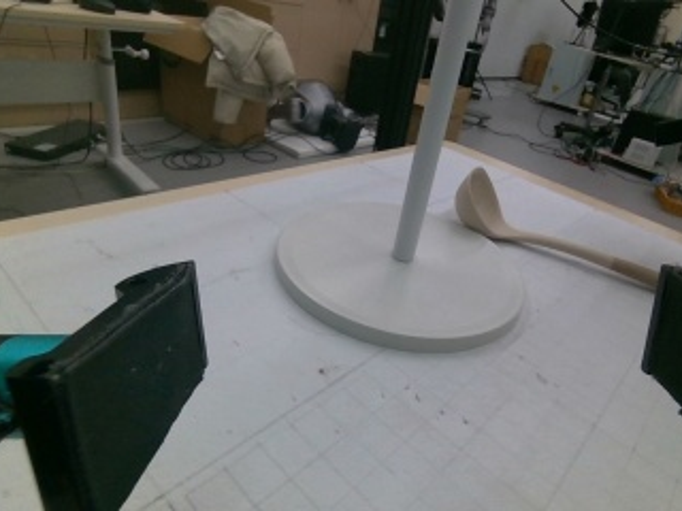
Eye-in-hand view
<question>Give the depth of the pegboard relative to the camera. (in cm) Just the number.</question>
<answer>Not visible.</answer>
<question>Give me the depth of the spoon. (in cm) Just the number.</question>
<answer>46</answer>
